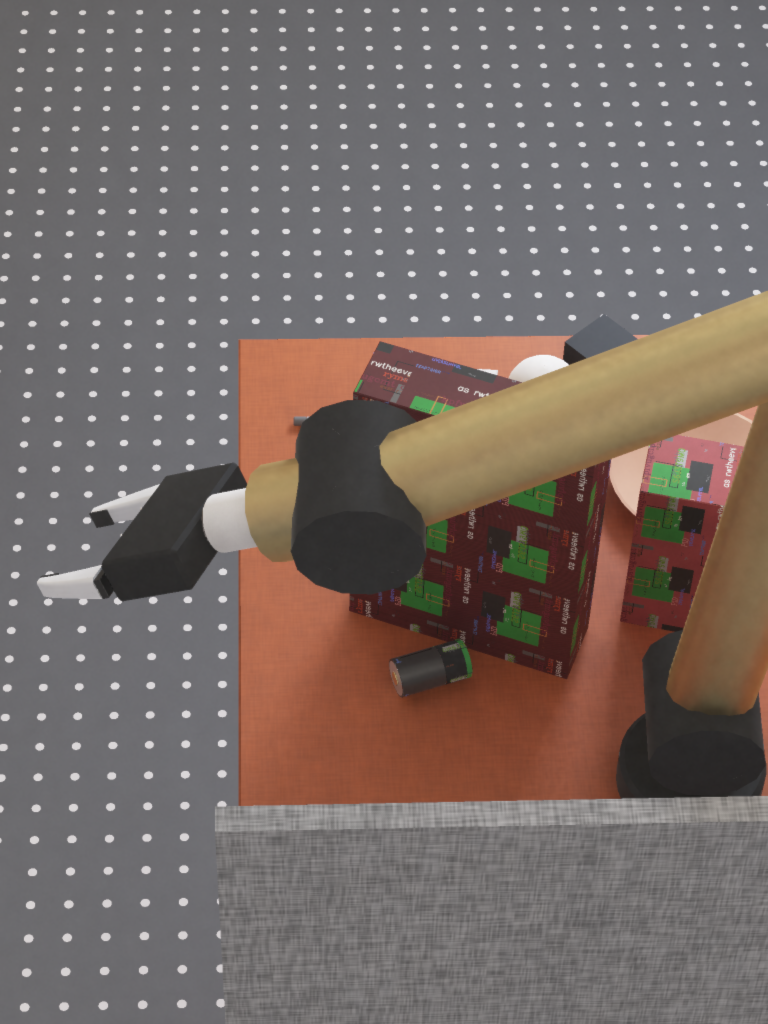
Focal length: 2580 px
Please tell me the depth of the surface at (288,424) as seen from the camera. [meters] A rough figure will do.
about 2.3 m
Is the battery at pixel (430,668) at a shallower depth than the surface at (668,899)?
no
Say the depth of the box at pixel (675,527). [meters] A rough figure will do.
about 2.1 m
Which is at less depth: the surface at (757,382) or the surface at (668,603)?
the surface at (757,382)
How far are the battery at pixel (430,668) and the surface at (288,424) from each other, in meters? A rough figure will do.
about 0.3 m
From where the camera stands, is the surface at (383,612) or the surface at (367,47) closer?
the surface at (383,612)
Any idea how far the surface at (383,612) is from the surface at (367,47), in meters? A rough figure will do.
about 2.0 m
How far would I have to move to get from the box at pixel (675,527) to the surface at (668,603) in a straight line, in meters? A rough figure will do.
about 0.1 m
